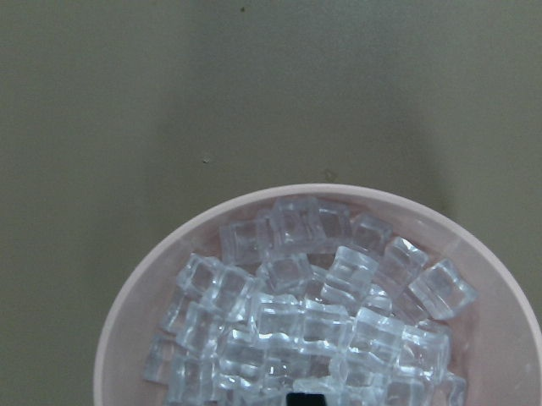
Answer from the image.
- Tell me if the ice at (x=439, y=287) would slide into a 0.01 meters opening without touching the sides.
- No
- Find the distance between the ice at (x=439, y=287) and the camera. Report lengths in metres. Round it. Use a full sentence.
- The range from the camera to the ice at (x=439, y=287) is 0.20 meters.
